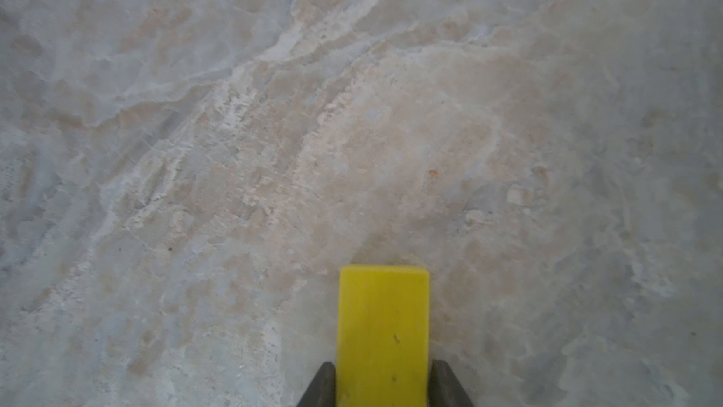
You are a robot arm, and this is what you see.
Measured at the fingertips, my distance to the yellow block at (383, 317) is 22 millimeters.
